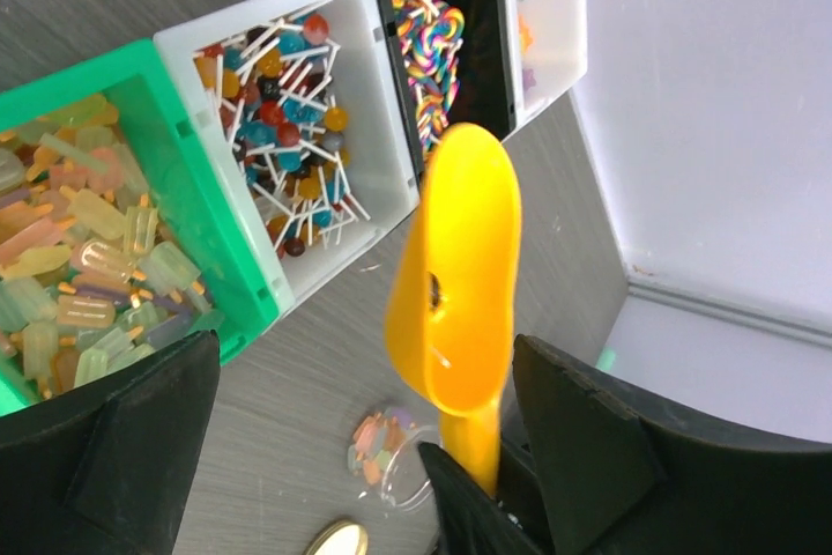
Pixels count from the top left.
- Euclidean distance to the scoop from fingertips (inches): 3.2
